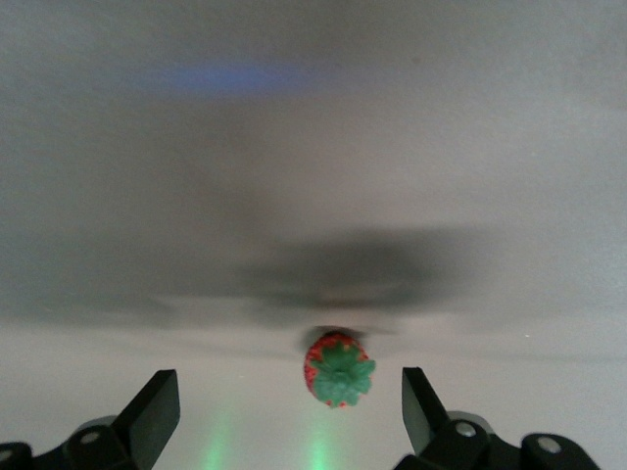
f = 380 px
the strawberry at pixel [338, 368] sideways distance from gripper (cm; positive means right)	2.0
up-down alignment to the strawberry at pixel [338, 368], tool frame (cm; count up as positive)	0.3
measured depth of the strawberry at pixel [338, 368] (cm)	16.2
